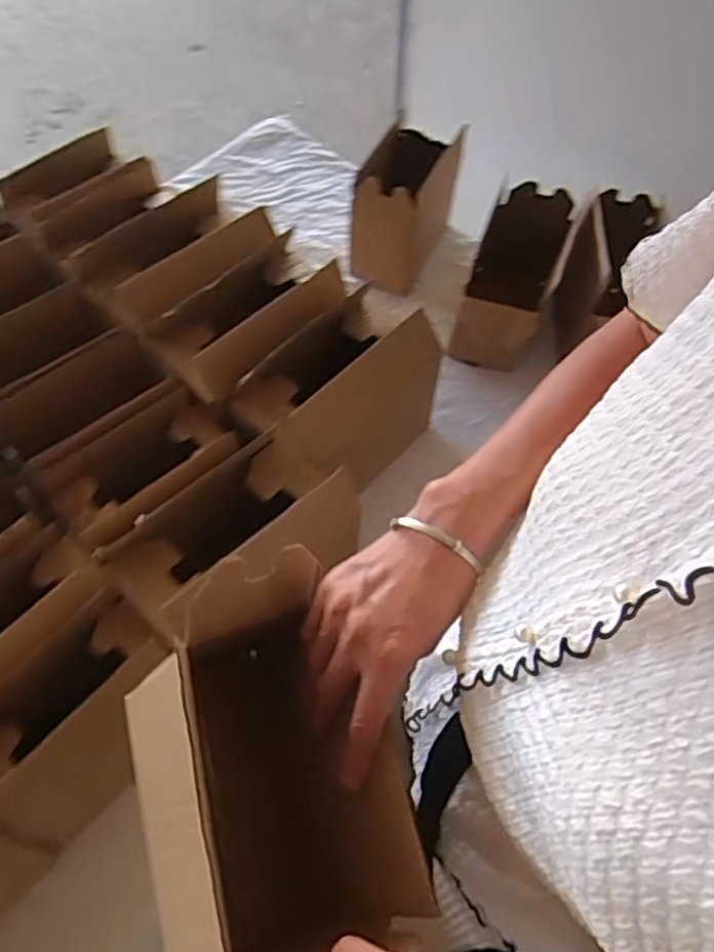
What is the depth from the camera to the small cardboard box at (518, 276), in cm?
99.8
